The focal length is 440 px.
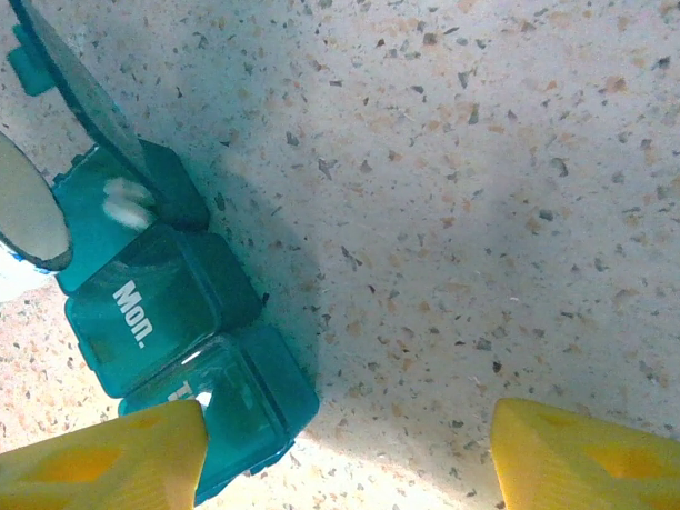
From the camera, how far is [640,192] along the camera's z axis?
88 mm

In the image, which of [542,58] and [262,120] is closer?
[542,58]

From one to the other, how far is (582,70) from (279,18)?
0.07m

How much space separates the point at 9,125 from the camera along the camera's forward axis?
145mm

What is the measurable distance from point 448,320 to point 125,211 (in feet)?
0.27

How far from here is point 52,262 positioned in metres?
0.09

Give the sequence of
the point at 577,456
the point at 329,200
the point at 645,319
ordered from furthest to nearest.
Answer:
the point at 329,200 → the point at 645,319 → the point at 577,456

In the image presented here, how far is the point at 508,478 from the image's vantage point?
0.09m

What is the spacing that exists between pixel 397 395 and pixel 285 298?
37 mm

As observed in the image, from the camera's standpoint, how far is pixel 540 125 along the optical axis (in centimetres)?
9.4

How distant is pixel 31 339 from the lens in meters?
0.14

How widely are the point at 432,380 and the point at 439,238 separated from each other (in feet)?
0.11

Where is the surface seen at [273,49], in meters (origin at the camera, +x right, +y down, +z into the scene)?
(-0.017, -0.054, 0.114)

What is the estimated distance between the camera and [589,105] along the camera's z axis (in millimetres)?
91

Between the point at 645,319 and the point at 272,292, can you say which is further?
the point at 272,292

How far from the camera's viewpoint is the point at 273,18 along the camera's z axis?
0.11 meters

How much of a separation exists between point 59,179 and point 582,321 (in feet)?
0.43

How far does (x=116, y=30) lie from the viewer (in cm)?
13.1

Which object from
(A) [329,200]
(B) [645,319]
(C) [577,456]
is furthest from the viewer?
(A) [329,200]

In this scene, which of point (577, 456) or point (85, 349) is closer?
point (577, 456)

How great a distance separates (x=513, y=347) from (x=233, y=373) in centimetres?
6.2

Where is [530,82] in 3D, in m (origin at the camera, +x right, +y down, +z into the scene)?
(0.042, -0.038, 0.095)

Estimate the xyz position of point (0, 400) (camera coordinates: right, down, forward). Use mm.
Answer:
(-118, 51, 149)
